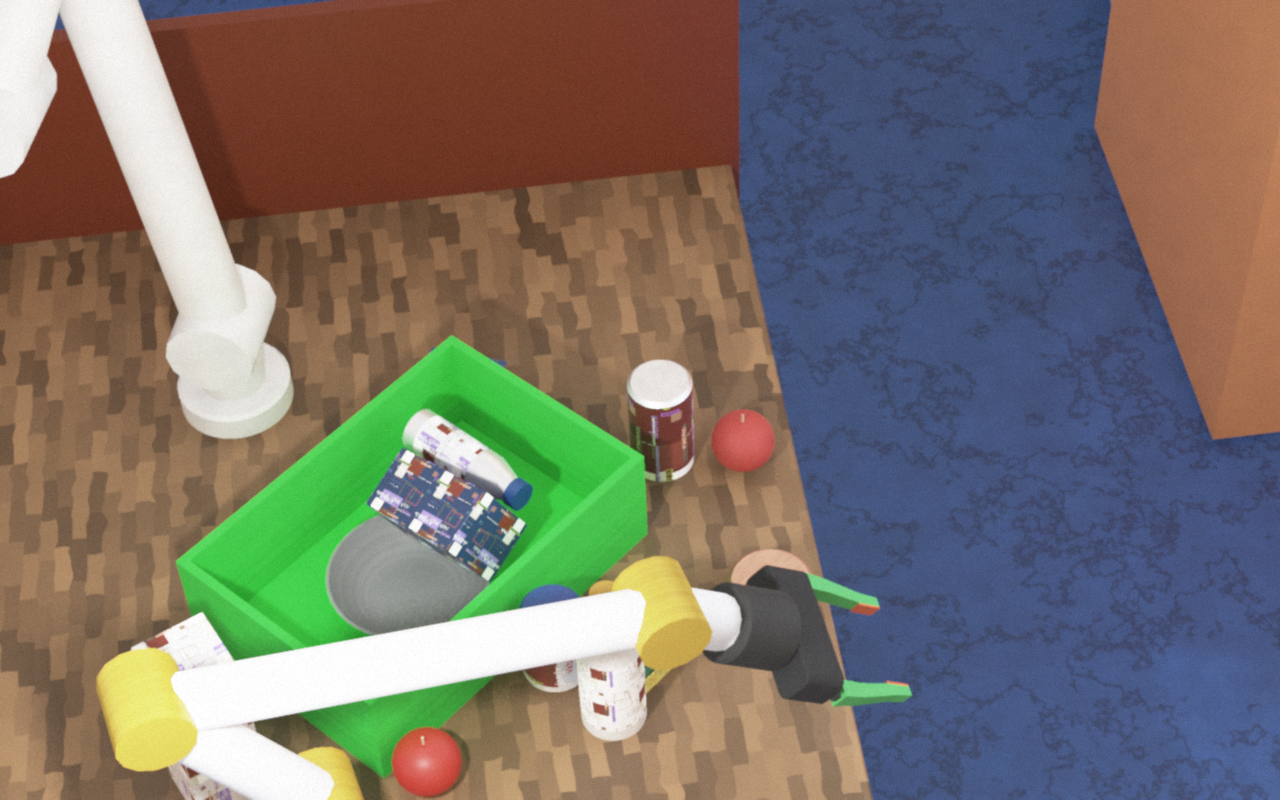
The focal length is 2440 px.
What is the direct line distance between the surface at 606,302 and the bottle at 465,458?
Answer:
Around 0.37m.
Guess how far the can at 661,418 is from the lens.
Answer:
About 2.44m from the camera.
For the log: distance between the box at 446,514 and the bowl at 395,581?
Answer:
Just about 0.14m.
What's nearer the camera in this picture, the bowl at 395,581 or the surface at 943,335?
Answer:
The bowl at 395,581 is nearer.
Is the gap between the camera and the bottle at 465,458 smaller than 6m?
Answer:
Yes.
